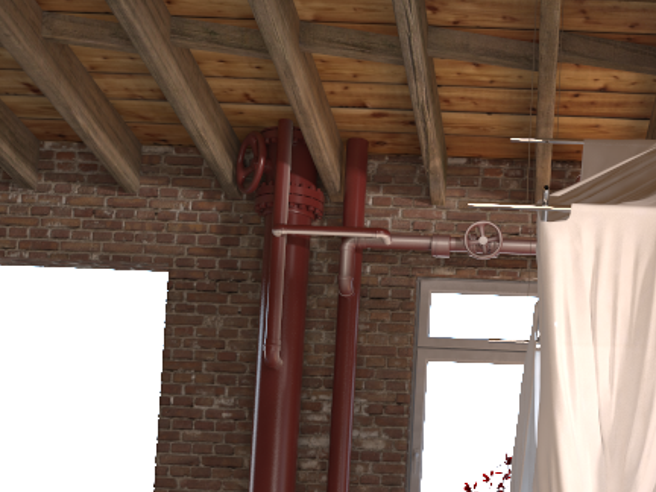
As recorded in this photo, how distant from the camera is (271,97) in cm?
729

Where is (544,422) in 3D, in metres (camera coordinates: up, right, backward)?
(-0.52, 0.64, -3.95)

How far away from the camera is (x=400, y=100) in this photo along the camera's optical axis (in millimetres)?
7163

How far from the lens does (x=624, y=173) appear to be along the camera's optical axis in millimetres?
4317

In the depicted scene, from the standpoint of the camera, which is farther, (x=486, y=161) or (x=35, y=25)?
(x=486, y=161)

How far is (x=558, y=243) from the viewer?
4.02 metres

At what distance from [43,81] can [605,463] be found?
3.72 metres

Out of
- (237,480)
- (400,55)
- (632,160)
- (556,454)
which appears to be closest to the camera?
(556,454)

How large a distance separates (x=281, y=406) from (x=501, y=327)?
1347 mm

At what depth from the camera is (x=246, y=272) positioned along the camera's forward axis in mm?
7852

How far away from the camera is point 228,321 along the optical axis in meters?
7.80

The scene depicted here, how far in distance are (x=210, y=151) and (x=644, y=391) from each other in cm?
385

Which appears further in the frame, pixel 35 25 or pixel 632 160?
pixel 35 25

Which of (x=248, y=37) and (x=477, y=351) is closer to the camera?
(x=248, y=37)

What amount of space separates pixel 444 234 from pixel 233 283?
1.29m

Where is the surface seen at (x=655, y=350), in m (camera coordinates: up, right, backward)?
(-0.30, 0.96, -3.91)

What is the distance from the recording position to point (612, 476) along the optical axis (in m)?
3.91

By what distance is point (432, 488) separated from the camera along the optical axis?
24.5 feet

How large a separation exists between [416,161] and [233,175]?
104cm

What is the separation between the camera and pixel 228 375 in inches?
304

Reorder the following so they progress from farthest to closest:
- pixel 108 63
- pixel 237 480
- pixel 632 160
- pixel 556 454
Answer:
pixel 237 480, pixel 108 63, pixel 632 160, pixel 556 454

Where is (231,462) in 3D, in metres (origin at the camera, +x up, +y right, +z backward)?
(-1.21, -0.55, -7.59)

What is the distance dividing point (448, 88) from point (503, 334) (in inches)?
58.9
